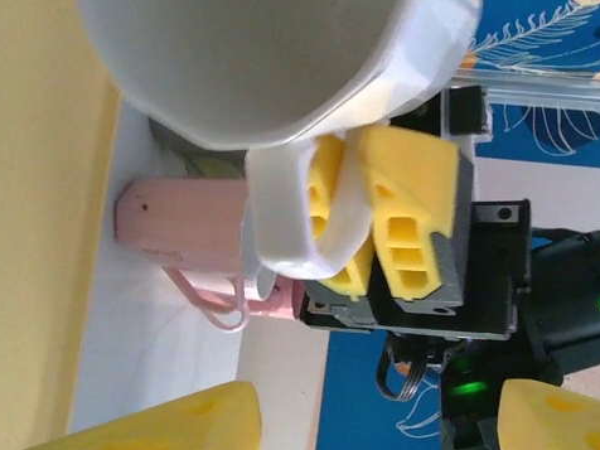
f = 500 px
**Should a hand pushing the mug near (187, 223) toward the gripper rest on its right side, camera's view?**
no

**For a grab at the centre of this view, which way would the grab be too far relative to the yellow tray near (40, 95), right or left?**
right

**If the mug were pushed sideways toward the image's nearest edge, would it go left or right?**
left

